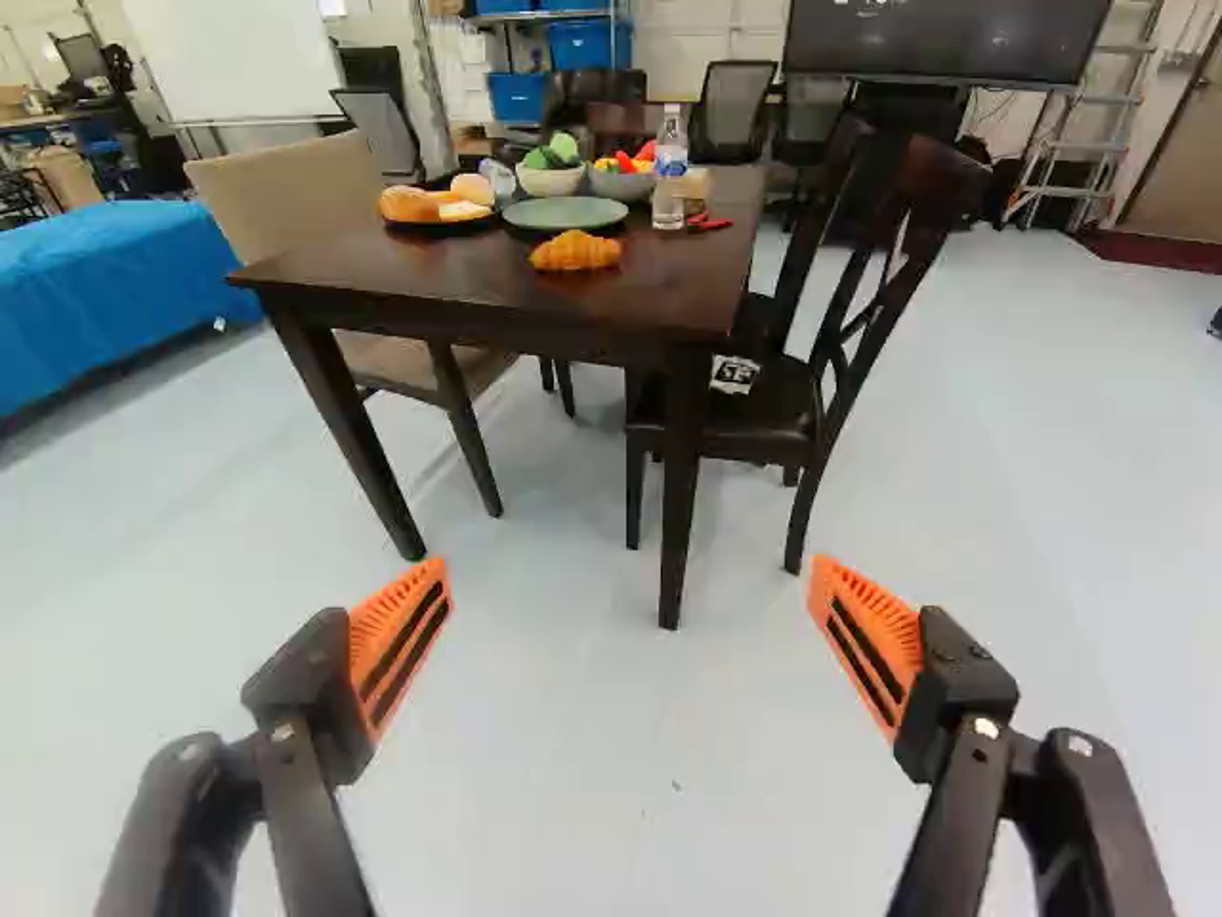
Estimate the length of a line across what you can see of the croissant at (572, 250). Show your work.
Actual size ~ 13.3 cm
Endpoints: (535, 250), (621, 250)
Size in pixels = 621 - 535 = 86 px
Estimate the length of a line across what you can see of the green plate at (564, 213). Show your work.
Actual size ~ 24.9 cm
Endpoints: (503, 213), (627, 213)
Size in pixels = 627 - 503 = 124 px
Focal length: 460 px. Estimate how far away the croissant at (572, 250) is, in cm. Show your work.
Depth = focal length * actual size / size in pixels = 460 * 13.3 / 86 = 71.1 cm
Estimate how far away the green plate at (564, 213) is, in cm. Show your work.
Depth = focal length * actual size / size in pixels = 460 * 24.9 / 124 = 92.4 cm
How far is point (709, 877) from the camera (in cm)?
70.4
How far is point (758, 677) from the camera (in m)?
0.938
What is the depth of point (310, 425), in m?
1.598
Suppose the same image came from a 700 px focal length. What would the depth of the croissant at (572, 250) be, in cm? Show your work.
Depth = focal length * actual size / size in pixels = 700 * 13.3 / 86 = 108.3 cm
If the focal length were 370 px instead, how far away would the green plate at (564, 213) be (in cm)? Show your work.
Depth = focal length * actual size / size in pixels = 370 * 24.9 / 124 = 74.3 cm
